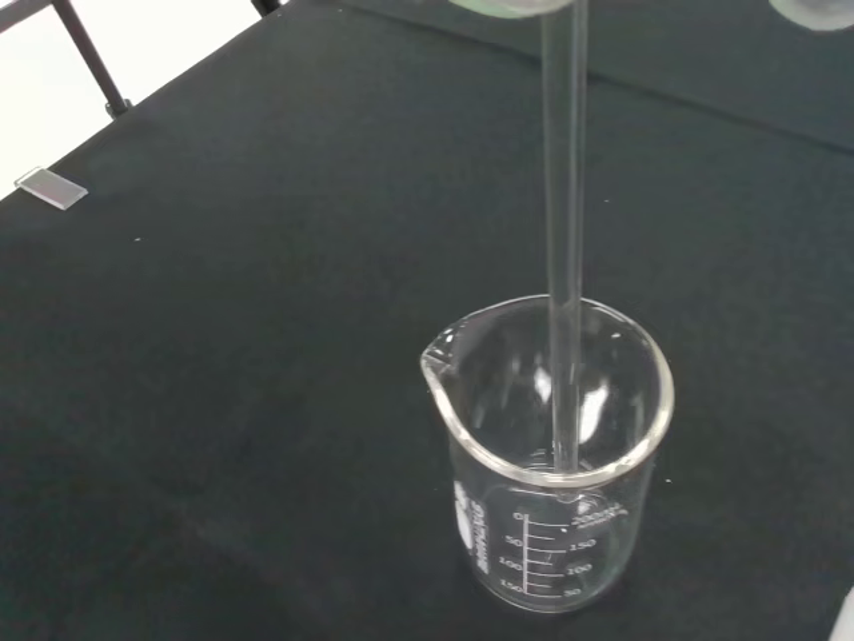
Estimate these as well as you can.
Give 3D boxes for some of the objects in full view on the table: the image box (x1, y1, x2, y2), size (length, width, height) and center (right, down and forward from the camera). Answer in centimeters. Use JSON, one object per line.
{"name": "clear glass beaker", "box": [422, 296, 674, 613], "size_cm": [6.6, 6.5, 9.5], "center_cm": [3.9, 4.8, 27.0]}

